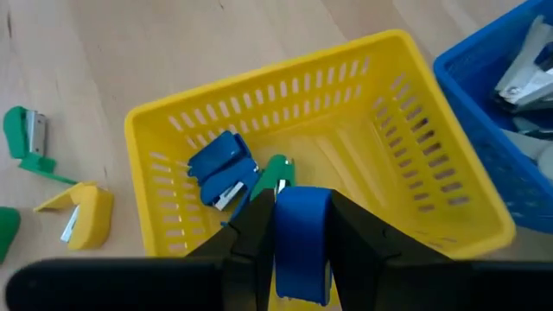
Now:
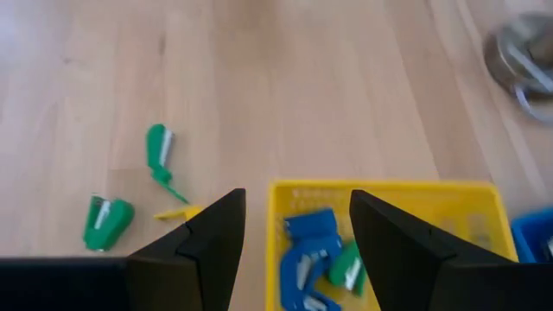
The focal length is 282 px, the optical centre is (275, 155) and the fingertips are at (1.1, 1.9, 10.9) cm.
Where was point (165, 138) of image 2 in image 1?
[29, 121]
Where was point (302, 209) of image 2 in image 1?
[205, 143]
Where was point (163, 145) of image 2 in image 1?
[29, 130]
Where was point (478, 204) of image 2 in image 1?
[394, 61]
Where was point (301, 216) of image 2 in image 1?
[203, 152]
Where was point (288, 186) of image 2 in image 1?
[150, 111]
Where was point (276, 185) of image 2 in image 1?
[133, 116]
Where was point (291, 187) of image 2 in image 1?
[164, 115]
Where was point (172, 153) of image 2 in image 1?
[49, 139]
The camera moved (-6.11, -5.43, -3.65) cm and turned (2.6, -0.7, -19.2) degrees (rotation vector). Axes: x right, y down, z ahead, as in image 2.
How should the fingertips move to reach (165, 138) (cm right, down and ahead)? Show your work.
Same point in image 1: (29, 121)
Lens distortion: small
Corrected for the turn = (29, 121) rotated by (-2.6, 0.7, 19.2) degrees = (60, 57)
Parallax in x = 60 - 165 = -105 px
Pixels from centre = 60 - 275 = -215 px
Depth = (focal length * move right - pixels from centre * move ahead) / parallax = (282 * (-6.11) - (-215) * (-3.65)) / (-105) = (-1723.02 - 784.75) / (-105) = -2507.77 / (-105) = 23.9 cm
Right of the camera = (x - centre x) * depth / focal length = (165 - 275) * 23.9 / 282 = -9.3 cm
Down from the camera = (y - centre y) * depth / focal length = (138 - 155) * 23.9 / 282 = -1.4 cm
From the fingertips = (right, down, depth) - fingertips = (-9.3, -1.4, 23.9) - (1.1, 1.9, 10.9) = (-10.4, -3.3, 13.0) cm
Would the fingertips close on that exact spot? no
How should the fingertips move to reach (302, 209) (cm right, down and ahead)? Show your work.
Same point in image 1: (205, 143)
Lens distortion: small
Corrected for the turn = (205, 143) rotated by (-2.6, 0.7, 19.2) degrees = (214, 134)
Parallax in x = 214 - 302 = -88 px
Pixels from centre = 214 - 275 = -61 px
Depth = (focal length * move right - pixels from centre * move ahead) / parallax = (282 * (-6.11) - (-61) * (-3.65)) / (-88) = (-1723.02 - 222.65) / (-88) = -1945.67 / (-88) = 22.1 cm
Right of the camera = (x - centre x) * depth / focal length = (302 - 275) * 22.1 / 282 = 2.1 cm
Down from the camera = (y - centre y) * depth / focal length = (209 - 155) * 22.1 / 282 = 4.2 cm
From the fingertips = (right, down, depth) - fingertips = (2.1, 4.2, 22.1) - (1.1, 1.9, 10.9) = (1.0, 2.3, 11.2) cm
Would the fingertips close on that exact spot? no
